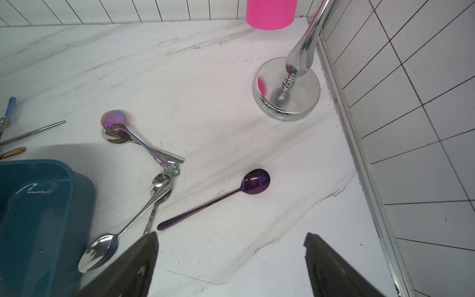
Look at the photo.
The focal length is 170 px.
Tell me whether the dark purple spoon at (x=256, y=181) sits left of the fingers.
no

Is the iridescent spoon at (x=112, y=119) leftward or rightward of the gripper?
I'd say left.

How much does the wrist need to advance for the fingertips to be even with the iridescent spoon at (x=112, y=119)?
Approx. 25.5 centimeters.

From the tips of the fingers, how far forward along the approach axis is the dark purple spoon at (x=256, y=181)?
About 17.3 centimeters, forward only.

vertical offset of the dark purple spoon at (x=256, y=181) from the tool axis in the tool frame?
It's 8.9 centimeters down.

